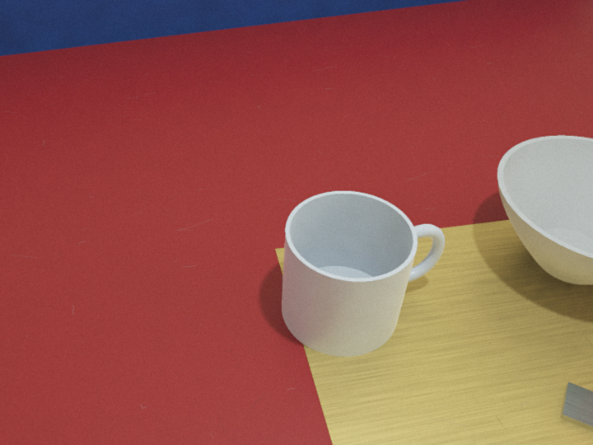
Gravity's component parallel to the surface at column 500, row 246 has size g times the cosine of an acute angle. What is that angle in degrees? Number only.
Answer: 90
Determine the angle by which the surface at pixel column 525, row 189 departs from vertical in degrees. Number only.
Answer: 35
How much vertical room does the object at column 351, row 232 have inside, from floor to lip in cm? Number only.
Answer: 8.2
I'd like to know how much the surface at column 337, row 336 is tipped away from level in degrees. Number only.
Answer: 90
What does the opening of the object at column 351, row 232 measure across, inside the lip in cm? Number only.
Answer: 9.1
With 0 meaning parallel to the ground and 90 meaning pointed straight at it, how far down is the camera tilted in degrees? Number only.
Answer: 42
